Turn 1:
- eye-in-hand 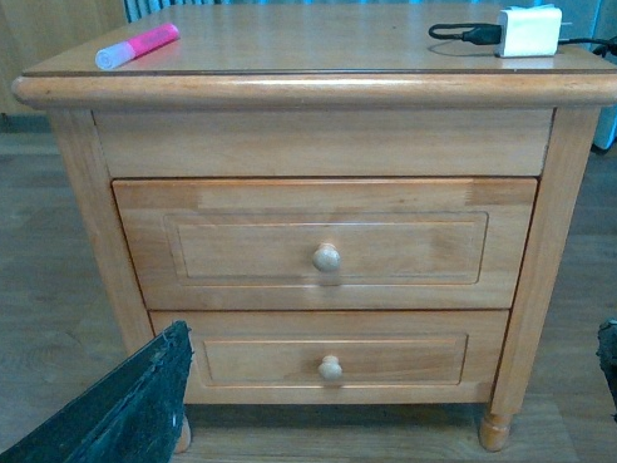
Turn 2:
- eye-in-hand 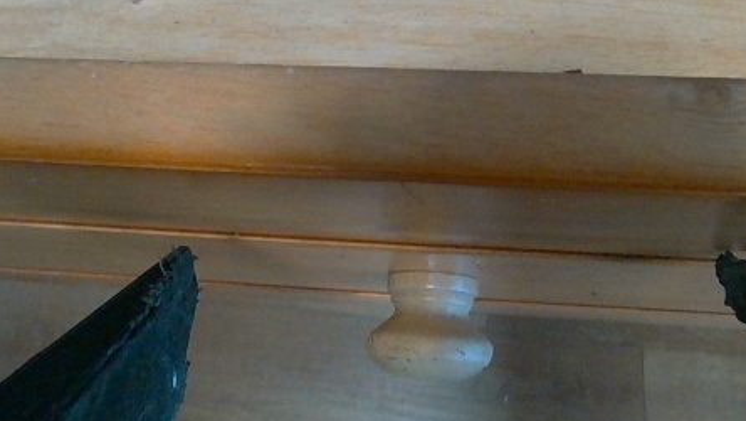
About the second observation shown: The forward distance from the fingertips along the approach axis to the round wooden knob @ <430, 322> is 1.2 centimetres.
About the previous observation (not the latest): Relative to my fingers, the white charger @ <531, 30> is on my right.
